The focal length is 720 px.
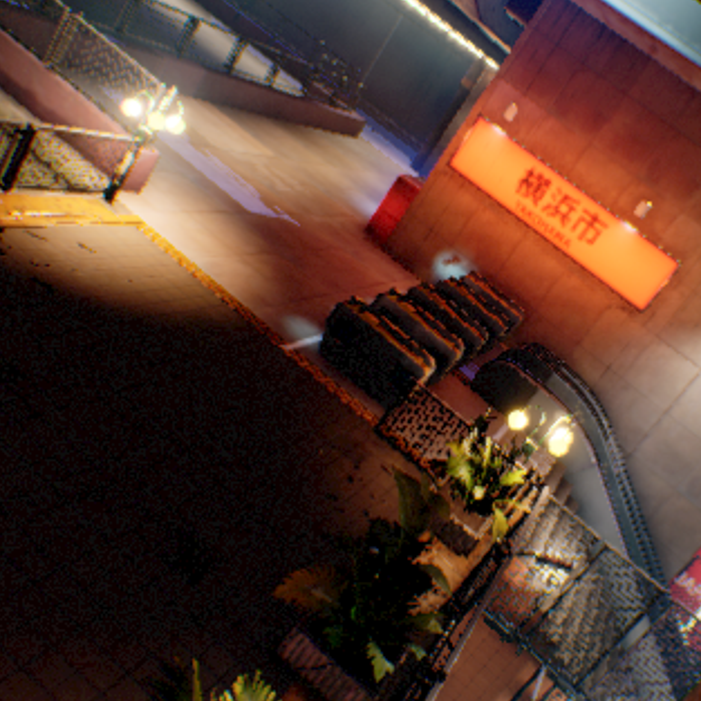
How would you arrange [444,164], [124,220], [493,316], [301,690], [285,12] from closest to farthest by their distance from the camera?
[301,690]
[124,220]
[493,316]
[444,164]
[285,12]

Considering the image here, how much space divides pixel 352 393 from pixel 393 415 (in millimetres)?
1269

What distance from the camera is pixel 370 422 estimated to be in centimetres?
1238

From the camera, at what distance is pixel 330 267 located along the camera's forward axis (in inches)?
686

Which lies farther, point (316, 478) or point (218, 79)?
point (218, 79)

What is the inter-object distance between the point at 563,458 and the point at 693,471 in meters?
5.44

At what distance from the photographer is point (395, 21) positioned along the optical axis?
44.8 m

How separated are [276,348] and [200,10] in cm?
3060

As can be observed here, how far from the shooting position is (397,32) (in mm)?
45065

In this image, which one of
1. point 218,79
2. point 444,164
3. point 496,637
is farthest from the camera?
point 218,79

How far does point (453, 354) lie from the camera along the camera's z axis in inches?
558

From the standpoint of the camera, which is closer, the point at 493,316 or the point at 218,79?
the point at 493,316

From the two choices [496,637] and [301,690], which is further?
[496,637]

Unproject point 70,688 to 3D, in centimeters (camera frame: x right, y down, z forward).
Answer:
(-214, 269, 645)

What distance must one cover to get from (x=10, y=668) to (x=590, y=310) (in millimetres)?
15678

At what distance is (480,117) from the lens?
18.9 meters

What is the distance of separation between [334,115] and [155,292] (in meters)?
19.8

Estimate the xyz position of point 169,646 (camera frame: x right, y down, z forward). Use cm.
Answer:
(-156, 268, 717)

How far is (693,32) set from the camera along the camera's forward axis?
9.86 m

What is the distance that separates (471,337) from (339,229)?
6210 mm

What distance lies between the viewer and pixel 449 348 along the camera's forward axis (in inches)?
559

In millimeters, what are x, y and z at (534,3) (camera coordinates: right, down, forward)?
(5762, -10862, 21177)

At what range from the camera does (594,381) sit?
62.0 ft
